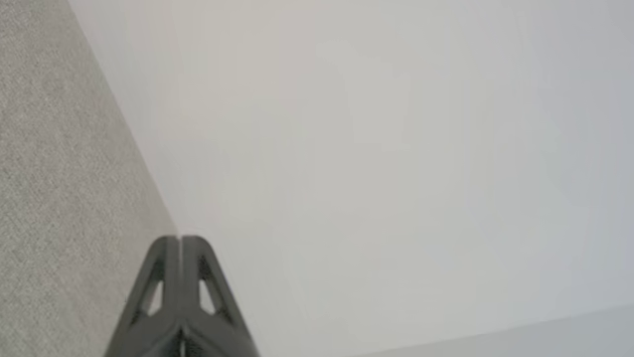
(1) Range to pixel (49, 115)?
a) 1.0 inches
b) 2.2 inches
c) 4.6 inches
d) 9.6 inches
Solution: d
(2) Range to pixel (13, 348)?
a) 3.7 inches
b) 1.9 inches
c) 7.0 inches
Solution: c
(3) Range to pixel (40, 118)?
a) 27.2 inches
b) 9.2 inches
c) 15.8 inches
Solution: b
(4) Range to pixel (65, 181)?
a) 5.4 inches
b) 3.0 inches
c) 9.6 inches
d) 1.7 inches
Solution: c
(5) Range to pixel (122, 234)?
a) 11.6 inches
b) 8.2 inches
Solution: a
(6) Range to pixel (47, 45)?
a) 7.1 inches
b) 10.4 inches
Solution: b
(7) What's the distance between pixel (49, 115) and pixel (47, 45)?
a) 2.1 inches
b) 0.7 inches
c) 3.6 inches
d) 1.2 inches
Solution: a
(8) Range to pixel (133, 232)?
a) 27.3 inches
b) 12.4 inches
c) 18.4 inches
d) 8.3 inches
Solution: b
